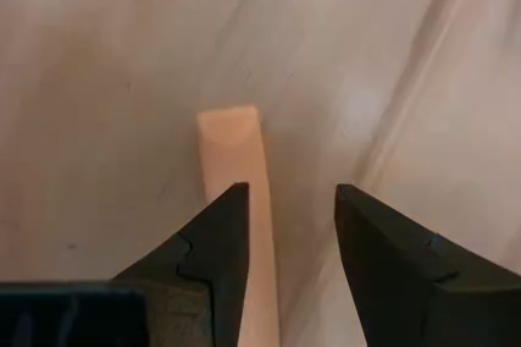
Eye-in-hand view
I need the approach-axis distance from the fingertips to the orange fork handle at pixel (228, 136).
0.019 m
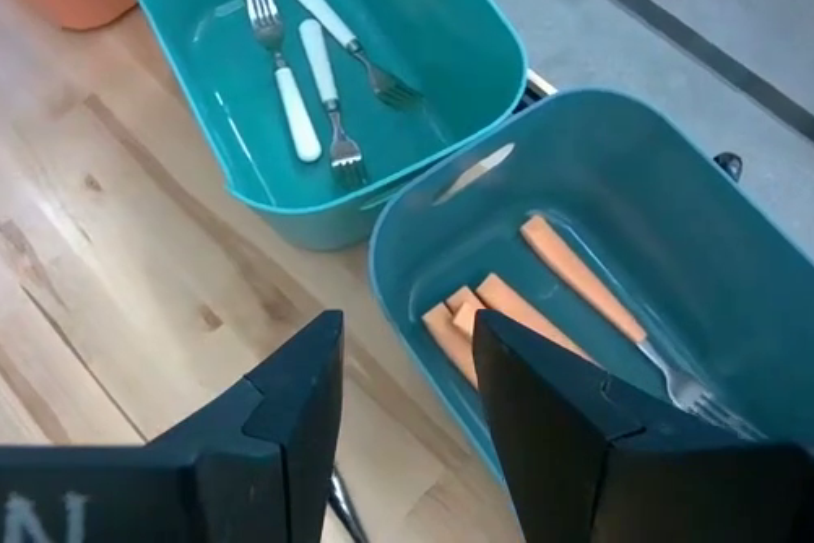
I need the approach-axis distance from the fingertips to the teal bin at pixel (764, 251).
0.156 m
